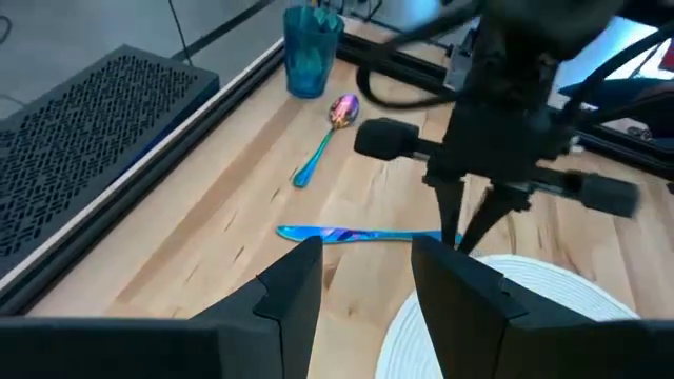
What's the camera's distance to the knife at column 358, row 234, in inches?
Somewhere near 15.8 inches.
Which one is more in the foreground, the surface at column 134, row 78 or the surface at column 322, row 199?
Pretty sure it's the surface at column 322, row 199.
What depth would a depth sensor at the camera report for the surface at column 239, row 245, in inches?
The surface at column 239, row 245 sits about 14.3 inches away.
